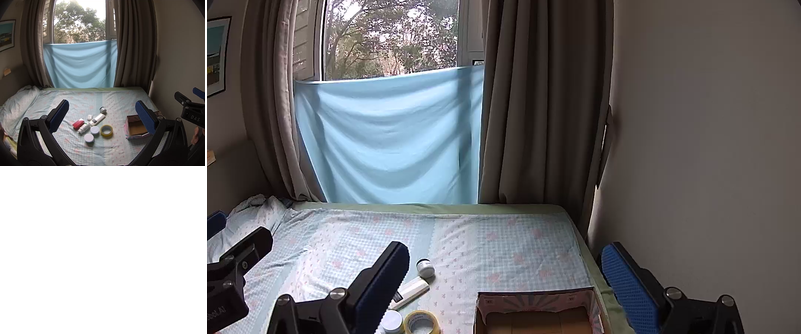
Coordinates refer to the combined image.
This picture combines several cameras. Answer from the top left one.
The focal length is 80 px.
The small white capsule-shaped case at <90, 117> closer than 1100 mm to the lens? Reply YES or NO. YES
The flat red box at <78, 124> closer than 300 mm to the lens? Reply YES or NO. NO
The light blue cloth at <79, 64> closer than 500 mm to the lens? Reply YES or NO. NO
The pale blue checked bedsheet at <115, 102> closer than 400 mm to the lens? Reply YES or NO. NO
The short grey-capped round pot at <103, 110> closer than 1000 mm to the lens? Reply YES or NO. YES
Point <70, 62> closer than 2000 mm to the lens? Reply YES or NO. YES
